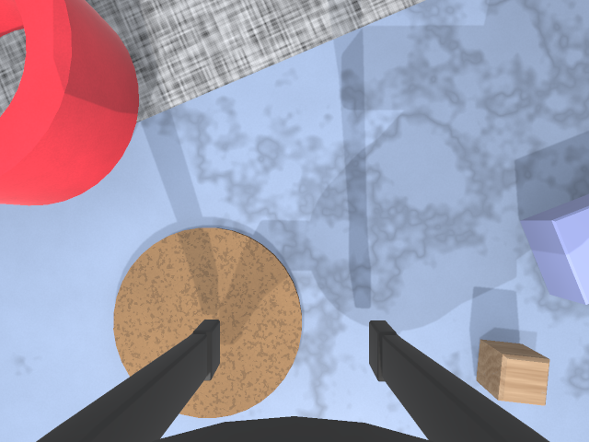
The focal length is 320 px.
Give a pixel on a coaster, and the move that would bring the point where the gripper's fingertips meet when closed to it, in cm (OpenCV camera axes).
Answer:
[212,289], offset (-4.1, -2.1, 1.4)

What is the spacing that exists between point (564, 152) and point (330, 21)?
0.13m

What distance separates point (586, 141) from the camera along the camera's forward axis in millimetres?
159

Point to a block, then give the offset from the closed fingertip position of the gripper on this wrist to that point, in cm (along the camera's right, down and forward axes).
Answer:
(513, 372), offset (9.5, 1.1, -0.6)

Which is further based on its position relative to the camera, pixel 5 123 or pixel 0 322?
pixel 0 322

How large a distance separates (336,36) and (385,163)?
70 mm

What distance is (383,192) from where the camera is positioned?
0.529 ft

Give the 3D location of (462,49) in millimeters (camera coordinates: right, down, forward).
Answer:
(85, -86, 161)

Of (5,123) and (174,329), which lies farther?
(174,329)

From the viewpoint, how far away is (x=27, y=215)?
0.17 meters

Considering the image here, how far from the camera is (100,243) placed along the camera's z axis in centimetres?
16.5

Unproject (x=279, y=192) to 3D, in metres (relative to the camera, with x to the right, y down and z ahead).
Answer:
(-0.008, -0.014, 0.163)

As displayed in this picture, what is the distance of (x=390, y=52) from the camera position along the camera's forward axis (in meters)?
0.16

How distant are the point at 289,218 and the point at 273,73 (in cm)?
7.5

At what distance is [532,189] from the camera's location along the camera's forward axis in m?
0.16

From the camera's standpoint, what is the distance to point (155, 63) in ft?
0.54

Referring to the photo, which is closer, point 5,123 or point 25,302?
point 5,123

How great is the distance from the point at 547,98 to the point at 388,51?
82 millimetres

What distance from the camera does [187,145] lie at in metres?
0.16
